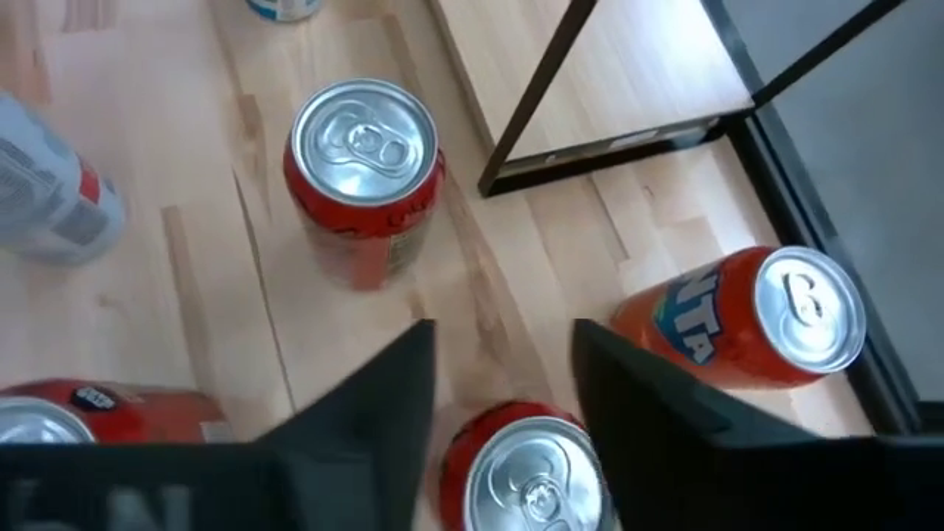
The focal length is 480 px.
- Gust hitting the white can at pixel x=61, y=204 on its outward-facing side: would it move left or right in the photo?
A: right
B: left
- A
- The white can at pixel x=61, y=204 would end up on which side, right or left, if the picture were turned through 180°?
A: left
B: right
- B
- Does the red can at pixel x=53, y=410 come after or before the image centre in a right-to-left scan?
A: after
B: before
- A
- If the red can at pixel x=53, y=410 were pushed sideways toward the image's nearest edge, would it go left or right?
A: left
B: right
- A
